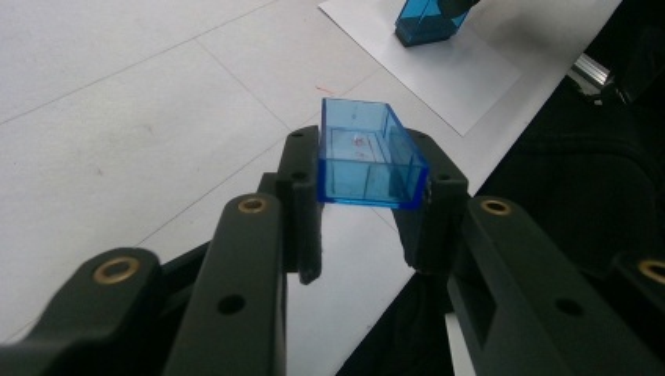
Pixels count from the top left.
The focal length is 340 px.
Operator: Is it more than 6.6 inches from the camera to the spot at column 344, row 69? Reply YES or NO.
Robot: YES.
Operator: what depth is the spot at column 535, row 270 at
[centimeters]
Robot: Roughly 6.1 centimeters from the viewpoint.
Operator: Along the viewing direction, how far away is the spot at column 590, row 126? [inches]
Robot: It's 11.4 inches away.
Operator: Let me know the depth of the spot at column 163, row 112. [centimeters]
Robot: The camera is 19.3 centimeters from the spot at column 163, row 112.
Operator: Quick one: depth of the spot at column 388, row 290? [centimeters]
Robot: Its depth is about 18.1 centimeters.
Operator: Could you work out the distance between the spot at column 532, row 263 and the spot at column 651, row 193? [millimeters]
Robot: 245 millimeters or so.
